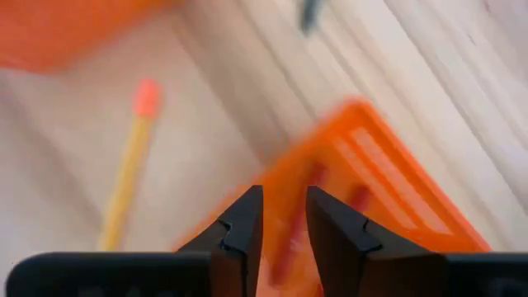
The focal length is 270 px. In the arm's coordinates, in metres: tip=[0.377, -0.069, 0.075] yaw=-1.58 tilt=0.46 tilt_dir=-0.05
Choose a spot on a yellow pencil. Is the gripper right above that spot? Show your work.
Yellow pencil: pixel (147, 104)
Spot straight below the gripper: (275, 188)
Offset right in the picture ≈ -0.090 m
Offset up in the picture ≈ 0.057 m
Picture right, in the arm's axes = (cos(yaw), sin(yaw)) = (cos(-1.58), sin(-1.58)) = (-0.009, -1.000)
Picture up, in the arm's axes = (-sin(yaw), cos(yaw)) = (1.000, -0.009)
Move = offset right * picture right + offset up * picture up = -0.090 * (-0.009, -1.000) + 0.057 * (1.000, -0.009) = (0.058, 0.089) m
Goal = tip + move = (0.377, -0.069) + (0.058, 0.089) = (0.435, 0.020) m
Length of the move = sqrt(0.058^2 + 0.089^2) = 0.106 m
Lined up (within 0.02 m)? 0.106 >= 0.02, so no
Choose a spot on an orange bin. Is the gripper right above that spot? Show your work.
Orange bin: pixel (55, 44)
Spot straight below the gripper: (275, 188)
Offset right in the picture ≈ -0.138 m
Offset up in the picture ≈ 0.088 m
Picture right, in the arm's axes = (cos(yaw), sin(yaw)) = (cos(-1.58), sin(-1.58)) = (-0.009, -1.000)
Picture up, in the arm's axes = (-sin(yaw), cos(yaw)) = (1.000, -0.009)
Move = offset right * picture right + offset up * picture up = -0.138 * (-0.009, -1.000) + 0.088 * (1.000, -0.009) = (0.089, 0.137) m
Goal = tip + move = (0.377, -0.069) + (0.089, 0.137) = (0.466, 0.068) m
Length of the move = sqrt(0.089^2 + 0.137^2) = 0.163 m
Lined up (within 0.02 m)? 0.163 >= 0.02, so no
